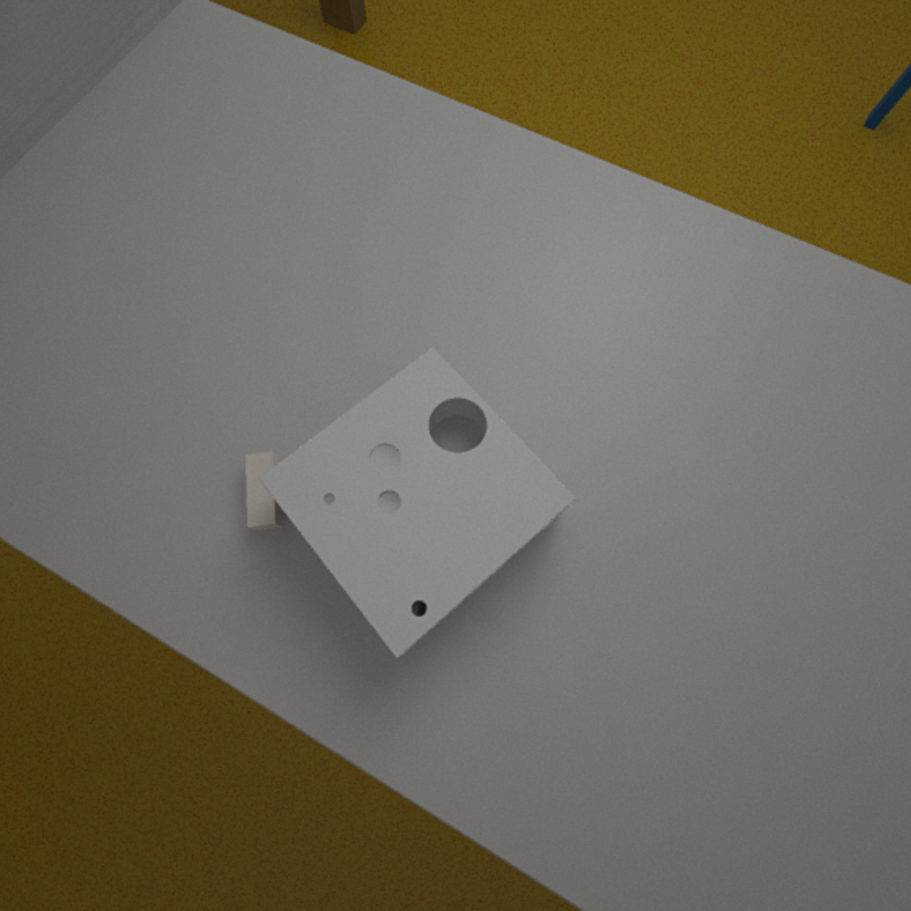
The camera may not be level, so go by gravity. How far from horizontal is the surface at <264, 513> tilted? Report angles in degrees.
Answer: 0
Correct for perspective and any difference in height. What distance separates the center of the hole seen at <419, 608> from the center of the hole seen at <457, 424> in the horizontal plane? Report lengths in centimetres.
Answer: 15.2
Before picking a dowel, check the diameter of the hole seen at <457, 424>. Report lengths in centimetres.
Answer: 5.0
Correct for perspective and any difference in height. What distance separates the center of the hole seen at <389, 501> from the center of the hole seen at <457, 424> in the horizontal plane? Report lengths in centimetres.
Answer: 8.7
